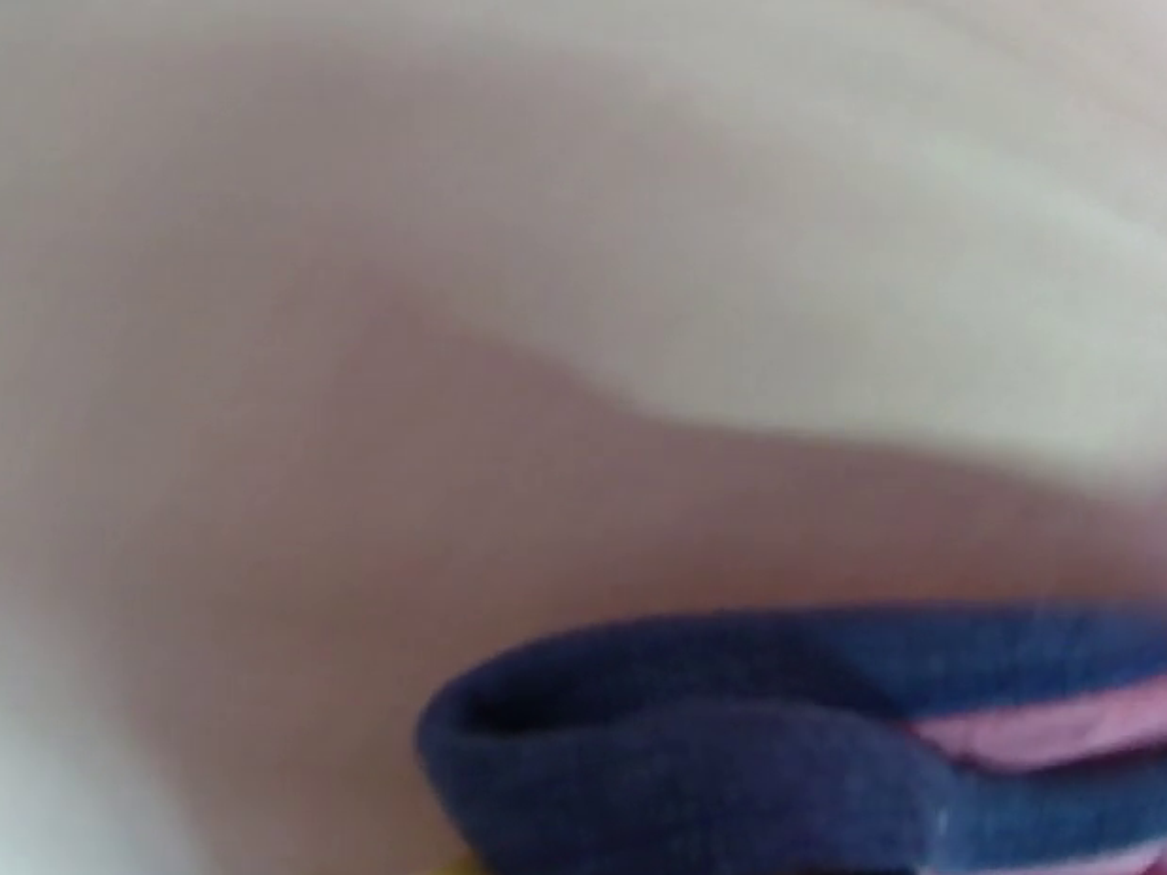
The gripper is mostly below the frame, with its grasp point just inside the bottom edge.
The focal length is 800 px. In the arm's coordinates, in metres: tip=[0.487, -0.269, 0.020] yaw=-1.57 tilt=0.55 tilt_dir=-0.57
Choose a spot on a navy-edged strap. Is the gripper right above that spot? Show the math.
Navy-edged strap: pixel (662, 762)
Going straight down, the gripper lands at: (606, 810)
Offset right in the picture ≈ -0.005 m (measured in the arm's xy plane; from this camera angle, the point appears right of the landing spot)
Offset up in the picture ≈ 0.020 m
Picture right, in the arm's axes = (cos(yaw), sin(yaw)) = (cos(-1.57), sin(-1.57)) = (0.001, -1.000)
Picture up, in the arm's axes = (-sin(yaw), cos(yaw)) = (1.000, 0.001)
Move = offset right × picture right + offset up × picture up = -0.005 × (0.001, -1.000) + 0.020 × (1.000, 0.001) = (0.020, 0.005) m
New position = tip + move = (0.487, -0.269) + (0.020, 0.005) = (0.507, -0.264) m
Distance to move = √(0.020² + 0.005²) = 0.021 m
Lined up (within 0.02 m)? 0.021 ≥ 0.02, so no
